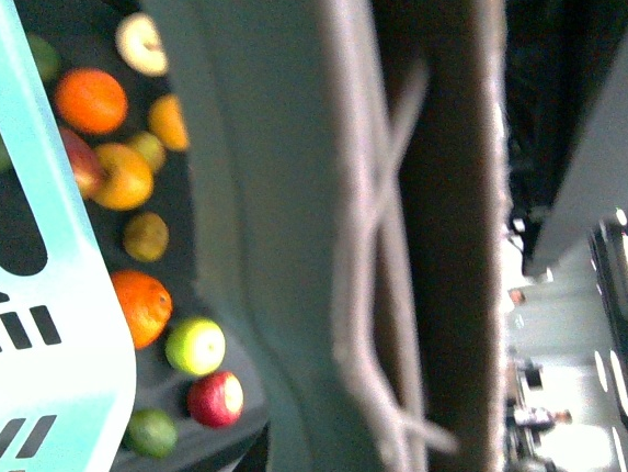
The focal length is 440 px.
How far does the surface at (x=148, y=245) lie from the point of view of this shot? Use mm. About 579 mm from the camera.
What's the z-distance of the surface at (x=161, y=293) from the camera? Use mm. Looks like 524 mm.
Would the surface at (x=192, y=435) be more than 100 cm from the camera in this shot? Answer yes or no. No
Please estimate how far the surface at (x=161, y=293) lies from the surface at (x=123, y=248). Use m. Roughly 0.100 m.
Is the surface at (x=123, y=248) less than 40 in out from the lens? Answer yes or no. Yes
